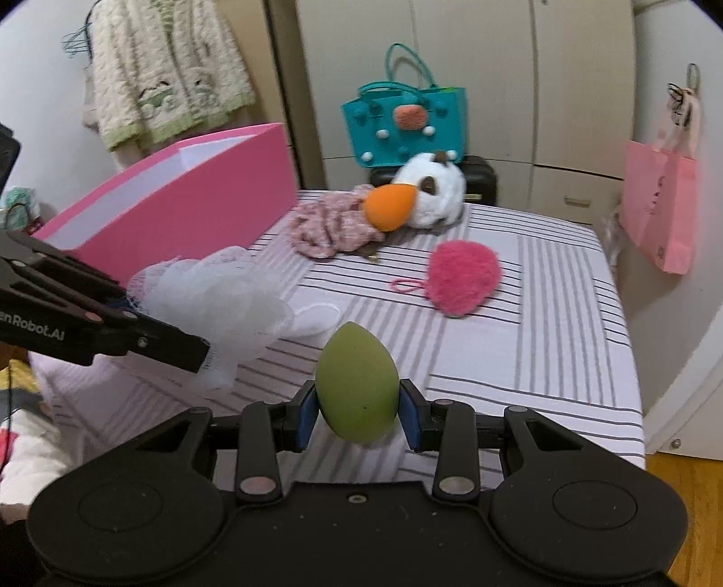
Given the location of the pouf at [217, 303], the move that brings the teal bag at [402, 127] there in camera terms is 7.0 inches left, 18.1 inches down and 23.9 inches back.
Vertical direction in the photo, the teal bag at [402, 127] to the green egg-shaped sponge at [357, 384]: down.
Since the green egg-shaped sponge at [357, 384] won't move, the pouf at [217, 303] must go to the right in the image to meet it.
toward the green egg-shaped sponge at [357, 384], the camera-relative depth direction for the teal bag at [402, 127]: closer
